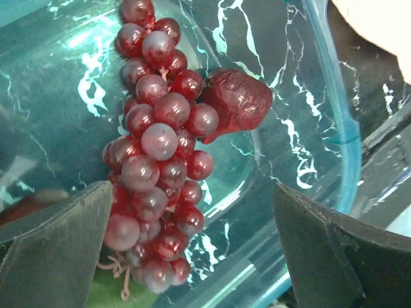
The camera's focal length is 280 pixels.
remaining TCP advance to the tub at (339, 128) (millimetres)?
48mm in the pointing direction.
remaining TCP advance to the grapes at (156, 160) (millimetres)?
17mm in the pointing direction.
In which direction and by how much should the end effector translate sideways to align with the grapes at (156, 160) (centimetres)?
It comes to 2cm left.
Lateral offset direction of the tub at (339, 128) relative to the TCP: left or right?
Should be right.
